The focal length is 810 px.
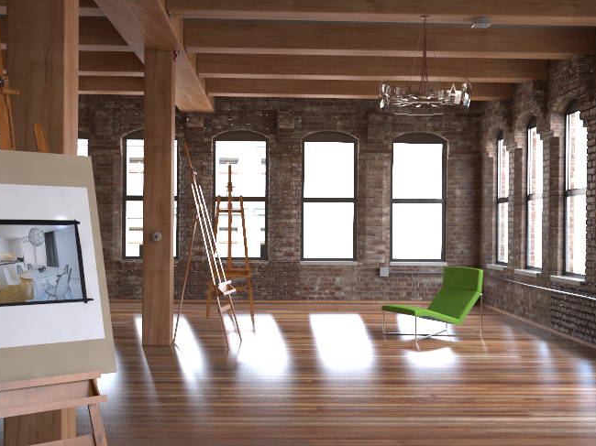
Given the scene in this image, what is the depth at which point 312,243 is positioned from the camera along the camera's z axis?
44.4 feet

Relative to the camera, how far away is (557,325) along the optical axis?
974 centimetres

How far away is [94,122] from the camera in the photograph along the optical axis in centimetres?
1304

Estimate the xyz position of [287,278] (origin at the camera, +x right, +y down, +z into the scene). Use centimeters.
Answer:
(-17, 92, 1335)

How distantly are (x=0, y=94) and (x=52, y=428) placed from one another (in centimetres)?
170

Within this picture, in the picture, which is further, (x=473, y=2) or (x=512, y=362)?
(x=512, y=362)

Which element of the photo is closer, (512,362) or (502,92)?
(512,362)

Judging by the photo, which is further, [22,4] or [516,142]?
[516,142]

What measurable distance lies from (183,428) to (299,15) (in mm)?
3836

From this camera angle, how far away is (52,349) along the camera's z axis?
3248mm

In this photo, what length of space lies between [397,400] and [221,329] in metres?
4.30

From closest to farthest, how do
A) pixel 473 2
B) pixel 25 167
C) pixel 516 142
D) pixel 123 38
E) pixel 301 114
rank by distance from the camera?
pixel 25 167 < pixel 473 2 < pixel 123 38 < pixel 516 142 < pixel 301 114

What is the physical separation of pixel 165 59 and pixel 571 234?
5.18 meters

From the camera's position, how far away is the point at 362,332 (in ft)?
31.6

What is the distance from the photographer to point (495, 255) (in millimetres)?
12947

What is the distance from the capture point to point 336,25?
8.54 meters

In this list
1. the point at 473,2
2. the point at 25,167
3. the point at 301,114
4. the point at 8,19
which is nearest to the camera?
the point at 25,167

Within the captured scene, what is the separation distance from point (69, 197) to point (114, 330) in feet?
21.3

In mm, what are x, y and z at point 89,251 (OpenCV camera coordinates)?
(-889, 121, 3466)

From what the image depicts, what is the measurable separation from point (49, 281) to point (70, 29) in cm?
151

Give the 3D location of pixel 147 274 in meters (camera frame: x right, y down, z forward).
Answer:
(-1.57, 0.54, 8.46)

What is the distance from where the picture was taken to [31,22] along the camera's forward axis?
160 inches

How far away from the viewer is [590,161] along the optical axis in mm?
8814
